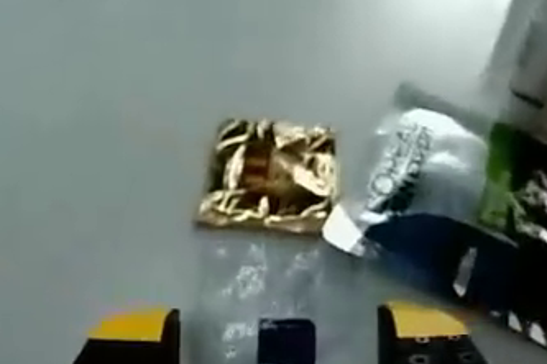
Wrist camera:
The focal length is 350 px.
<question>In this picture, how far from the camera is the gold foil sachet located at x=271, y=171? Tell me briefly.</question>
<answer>From the lens, the gold foil sachet located at x=271, y=171 is about 0.167 metres away.</answer>
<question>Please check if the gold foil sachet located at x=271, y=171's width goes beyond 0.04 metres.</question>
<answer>Yep</answer>
